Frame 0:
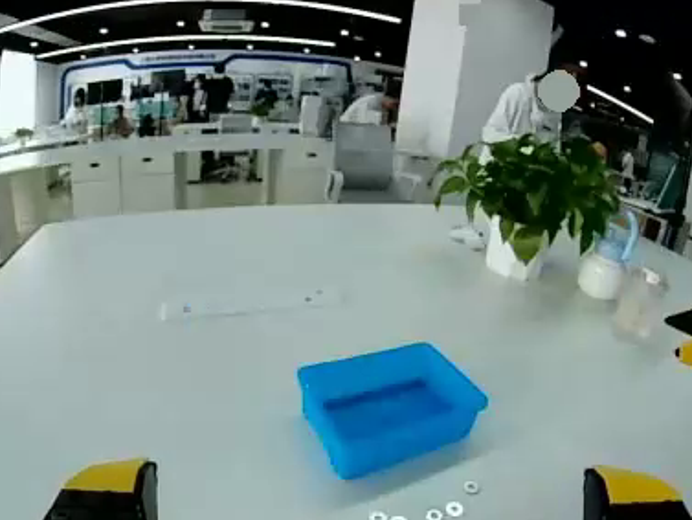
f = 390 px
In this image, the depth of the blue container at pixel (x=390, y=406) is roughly 421 millimetres.
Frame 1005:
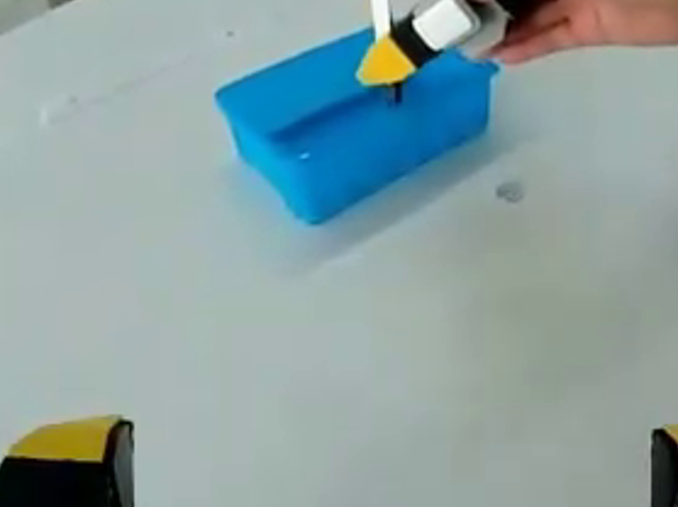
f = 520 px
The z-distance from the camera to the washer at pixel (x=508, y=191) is 310 millimetres.
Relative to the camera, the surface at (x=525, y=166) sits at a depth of 324 millimetres.
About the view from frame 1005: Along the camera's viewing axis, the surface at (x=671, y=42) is 195 millimetres out.
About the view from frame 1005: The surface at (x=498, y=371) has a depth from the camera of 231 millimetres.
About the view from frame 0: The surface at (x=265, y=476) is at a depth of 322 millimetres.
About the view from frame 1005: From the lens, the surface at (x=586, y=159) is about 318 millimetres away.
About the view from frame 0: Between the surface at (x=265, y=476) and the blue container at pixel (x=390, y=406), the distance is 167 millimetres.
